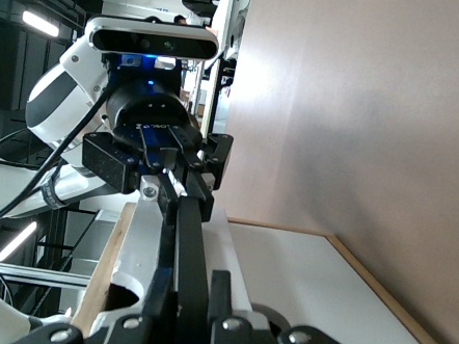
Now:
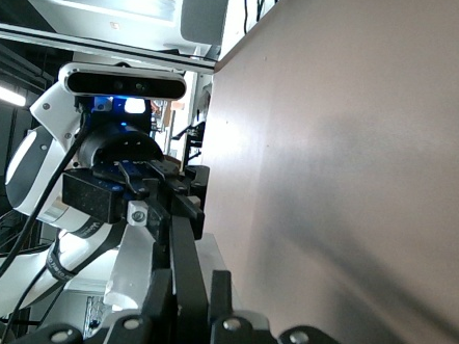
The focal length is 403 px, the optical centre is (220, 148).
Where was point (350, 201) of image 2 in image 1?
[416, 18]
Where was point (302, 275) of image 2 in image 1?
[349, 124]
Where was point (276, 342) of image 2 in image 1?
on the gripper
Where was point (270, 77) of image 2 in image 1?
out of view
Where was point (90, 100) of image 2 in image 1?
moved
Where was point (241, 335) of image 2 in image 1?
on the gripper
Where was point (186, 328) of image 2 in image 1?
on the gripper
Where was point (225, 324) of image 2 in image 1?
on the gripper
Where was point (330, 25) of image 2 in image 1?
out of view
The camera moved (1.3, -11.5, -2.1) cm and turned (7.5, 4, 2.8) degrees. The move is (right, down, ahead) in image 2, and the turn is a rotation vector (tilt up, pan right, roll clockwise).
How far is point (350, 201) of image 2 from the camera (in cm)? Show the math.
In image 1: (416, 18)
Lens distortion: small
Without the rotation = (416, 18) rotated by (-7.5, -4, -2.8) degrees = (372, 69)
Shift in y = 69 − 201 = -132 px
Pixels from centre = 69 − 148 = -79 px
Depth = (focal length × move down − pixels from centre × move ahead) ÷ shift = (403 × (-11.5) − (-79) × (-2.1)) ÷ (-132) = (-4634.5 − 165.9) ÷ (-132) = -4800.4 ÷ (-132) = 36.4 cm
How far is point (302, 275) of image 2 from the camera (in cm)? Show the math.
In image 1: (349, 124)
Lens distortion: small
Without the rotation = (349, 124) rotated by (-7.5, -4, -2.8) degrees = (319, 171)
Shift in y = 171 − 275 = -104 px
Pixels from centre = 171 − 148 = 23 px
Depth = (focal length × move down − pixels from centre × move ahead) ÷ shift = (403 × (-11.5) − 23 × (-2.1)) ÷ (-104) = (-4634.5 − (-48.3)) ÷ (-104) = -4586.2 ÷ (-104) = 44.1 cm
